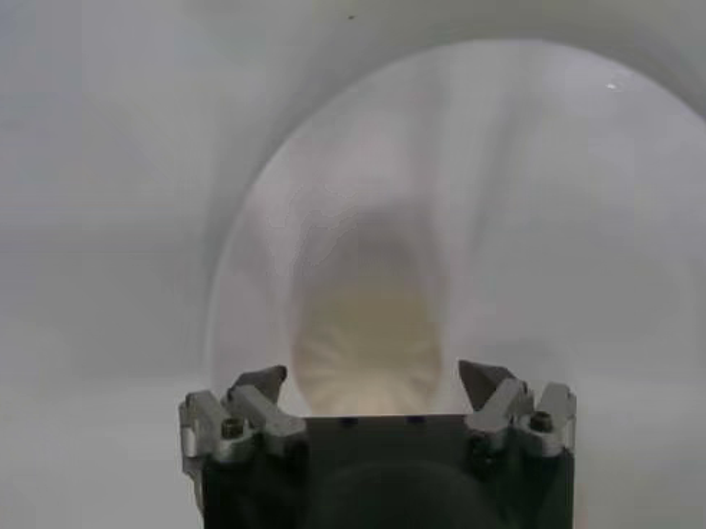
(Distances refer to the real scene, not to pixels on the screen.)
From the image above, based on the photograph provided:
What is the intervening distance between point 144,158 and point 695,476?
0.36 m

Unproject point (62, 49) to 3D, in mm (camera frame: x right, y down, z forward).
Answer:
(-157, -116, 259)

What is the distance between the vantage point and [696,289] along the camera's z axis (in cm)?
26.2

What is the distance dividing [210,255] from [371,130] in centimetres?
11.1

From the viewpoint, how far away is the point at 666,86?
273 mm

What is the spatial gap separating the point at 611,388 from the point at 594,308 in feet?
0.16

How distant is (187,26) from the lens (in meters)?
0.26

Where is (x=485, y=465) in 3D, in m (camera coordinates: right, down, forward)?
(0.040, 0.060, 0.140)

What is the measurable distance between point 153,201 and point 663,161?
11.02 inches

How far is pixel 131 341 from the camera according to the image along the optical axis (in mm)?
261

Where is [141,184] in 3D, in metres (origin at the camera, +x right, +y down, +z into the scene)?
(-0.116, -0.044, 0.261)

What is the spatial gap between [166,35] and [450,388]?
0.823 ft

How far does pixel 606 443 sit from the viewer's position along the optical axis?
10.58 inches

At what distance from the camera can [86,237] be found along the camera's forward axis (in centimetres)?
26.0

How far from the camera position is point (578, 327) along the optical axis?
0.880 ft

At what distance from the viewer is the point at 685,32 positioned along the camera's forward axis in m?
0.27

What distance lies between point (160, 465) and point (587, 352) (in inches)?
9.83

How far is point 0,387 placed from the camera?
257 mm
